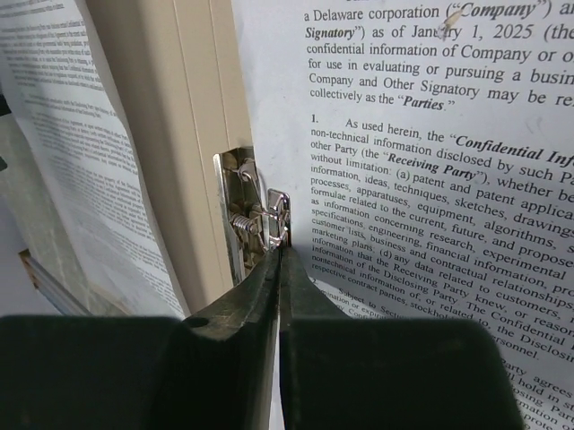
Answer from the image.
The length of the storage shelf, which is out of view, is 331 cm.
Input: Which is nearer to us in this shot, the shiny metal clip at [256, 219] or point [184, 176]?
Output: the shiny metal clip at [256, 219]
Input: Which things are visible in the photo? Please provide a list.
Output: Printed papers, clipboard, metal clip, black gripper
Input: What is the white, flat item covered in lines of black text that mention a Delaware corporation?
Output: It is a printed page of a legal agreement.
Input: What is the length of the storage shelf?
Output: 331 cm
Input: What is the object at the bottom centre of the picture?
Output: It is a black two-fingered gripper.
